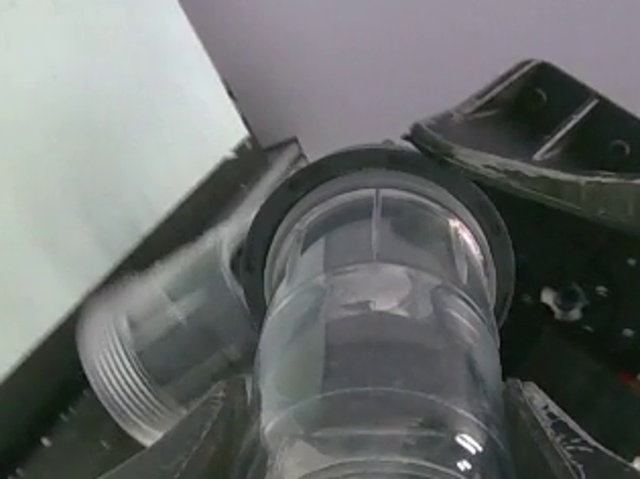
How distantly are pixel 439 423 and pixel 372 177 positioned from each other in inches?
2.74

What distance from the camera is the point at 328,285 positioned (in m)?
0.142

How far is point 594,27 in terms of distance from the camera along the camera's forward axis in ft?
2.357

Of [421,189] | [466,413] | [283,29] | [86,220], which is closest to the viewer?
[466,413]

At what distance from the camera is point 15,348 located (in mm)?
455

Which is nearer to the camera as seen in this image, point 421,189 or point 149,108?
point 421,189

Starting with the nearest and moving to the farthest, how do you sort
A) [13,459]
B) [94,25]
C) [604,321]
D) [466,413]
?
[466,413]
[604,321]
[13,459]
[94,25]

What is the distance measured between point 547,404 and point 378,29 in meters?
0.678

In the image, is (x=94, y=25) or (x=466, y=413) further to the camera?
(x=94, y=25)

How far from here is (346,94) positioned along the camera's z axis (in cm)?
80.6

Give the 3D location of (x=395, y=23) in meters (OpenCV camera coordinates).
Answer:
(0.071, -0.202, 0.757)

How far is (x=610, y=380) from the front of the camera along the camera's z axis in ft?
0.789

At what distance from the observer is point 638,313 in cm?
23.6

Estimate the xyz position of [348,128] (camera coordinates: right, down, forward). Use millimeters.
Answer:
(29, -112, 823)

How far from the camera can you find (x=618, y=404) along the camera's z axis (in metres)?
0.239

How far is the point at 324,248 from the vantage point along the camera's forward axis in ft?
0.505

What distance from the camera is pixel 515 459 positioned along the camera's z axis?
0.378 ft

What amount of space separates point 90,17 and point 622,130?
1.633 ft

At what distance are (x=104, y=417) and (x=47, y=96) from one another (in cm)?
21.5

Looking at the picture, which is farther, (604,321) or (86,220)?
(86,220)

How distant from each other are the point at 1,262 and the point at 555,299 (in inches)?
13.36

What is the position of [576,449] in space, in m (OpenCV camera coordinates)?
(0.034, 0.028, 0.103)

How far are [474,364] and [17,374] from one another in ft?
1.252
